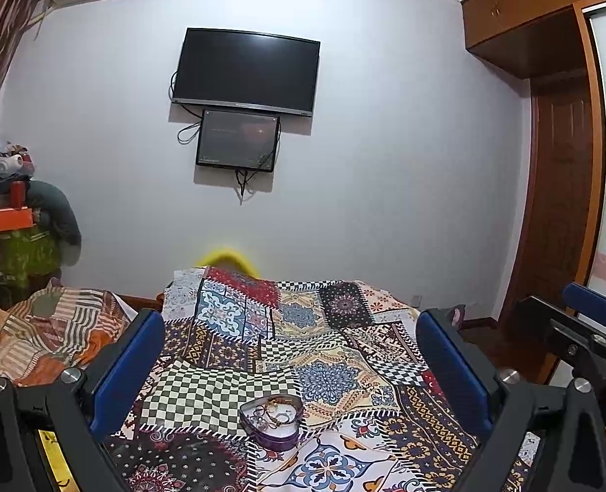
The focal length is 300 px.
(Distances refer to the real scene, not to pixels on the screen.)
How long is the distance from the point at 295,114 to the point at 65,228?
1.40 meters

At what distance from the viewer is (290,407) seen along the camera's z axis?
44.6 centimetres

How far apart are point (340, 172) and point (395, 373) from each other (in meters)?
1.23

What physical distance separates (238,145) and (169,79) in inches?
21.60

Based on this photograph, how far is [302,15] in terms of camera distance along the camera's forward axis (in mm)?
1343

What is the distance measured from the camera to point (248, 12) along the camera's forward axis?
1286 mm

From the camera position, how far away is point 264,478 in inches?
12.06

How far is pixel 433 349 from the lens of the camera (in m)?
0.10

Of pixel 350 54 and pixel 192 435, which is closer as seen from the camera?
pixel 192 435

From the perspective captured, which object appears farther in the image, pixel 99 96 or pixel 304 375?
pixel 99 96

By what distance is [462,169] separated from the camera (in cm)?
173.5

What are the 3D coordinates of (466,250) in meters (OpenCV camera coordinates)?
(1.135, 0.048, 1.887)

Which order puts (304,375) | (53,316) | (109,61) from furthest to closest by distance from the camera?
(109,61), (53,316), (304,375)

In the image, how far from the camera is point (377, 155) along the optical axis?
1616mm

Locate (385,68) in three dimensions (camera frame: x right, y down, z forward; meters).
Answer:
(0.495, -1.024, 1.501)

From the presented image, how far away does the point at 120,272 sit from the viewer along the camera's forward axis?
1500 millimetres

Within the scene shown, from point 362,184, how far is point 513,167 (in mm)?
1298

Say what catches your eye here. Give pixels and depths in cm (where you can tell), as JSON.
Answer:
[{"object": "patchwork cloth", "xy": [330, 371], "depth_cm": 56.7}, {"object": "bed", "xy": [172, 488]}]
